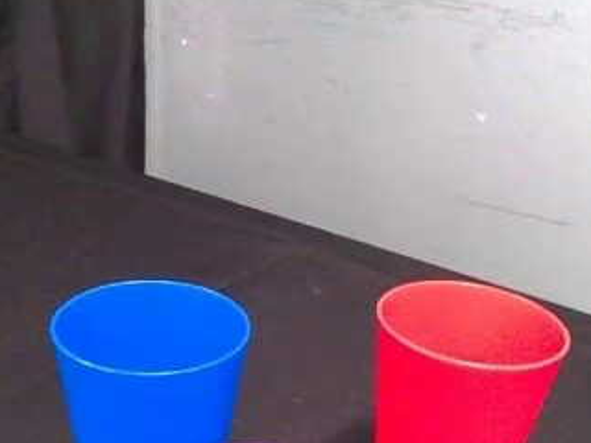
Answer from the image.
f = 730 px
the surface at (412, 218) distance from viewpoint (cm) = 82.8
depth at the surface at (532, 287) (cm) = 77.0
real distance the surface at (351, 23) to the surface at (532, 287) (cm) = 33.9
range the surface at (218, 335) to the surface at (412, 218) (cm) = 59.9
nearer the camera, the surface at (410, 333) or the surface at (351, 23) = surface at (410, 333)
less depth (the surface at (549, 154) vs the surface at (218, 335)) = surface at (218, 335)
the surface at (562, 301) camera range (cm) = 75.5
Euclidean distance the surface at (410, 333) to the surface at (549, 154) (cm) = 50.5
